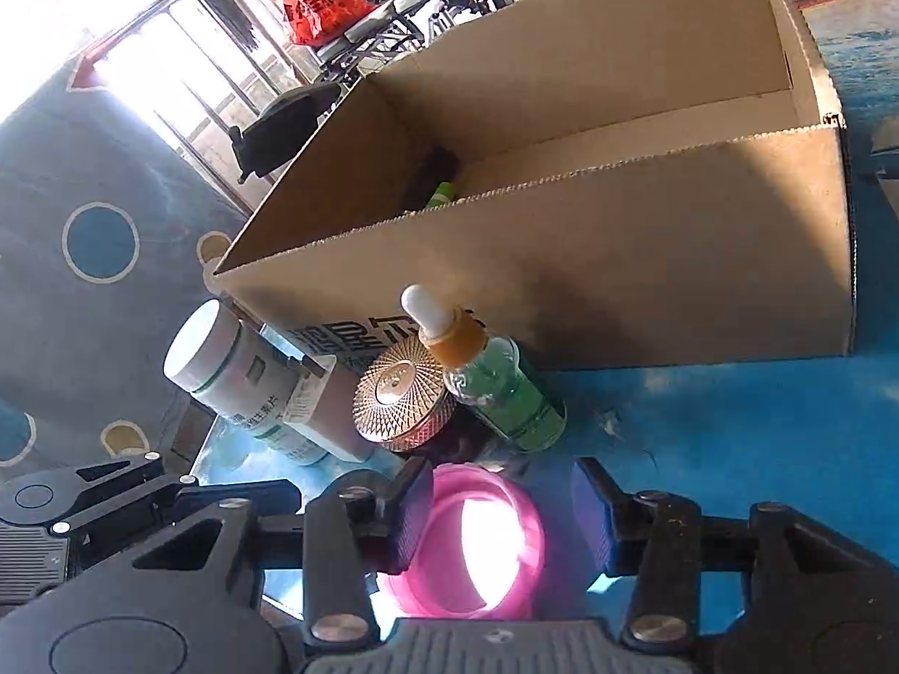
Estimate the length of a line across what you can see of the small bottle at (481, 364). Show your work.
Physical span ≈ 3.0 cm
Opposite edges: (455, 396), (504, 337)
Span in the image = √((504 - 455)² + (396 - 337)²) = 77 px
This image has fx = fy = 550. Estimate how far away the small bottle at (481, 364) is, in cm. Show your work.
Depth = focal length × physical span / span in the image = 550 × 3.0 / 77 = 21.4 cm
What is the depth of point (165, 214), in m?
1.27
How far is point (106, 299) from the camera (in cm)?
110.8
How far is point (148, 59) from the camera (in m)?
1.25
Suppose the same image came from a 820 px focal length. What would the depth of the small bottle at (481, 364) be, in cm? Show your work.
Depth = focal length × physical span / span in the image = 820 × 3.0 / 77 = 31.9 cm
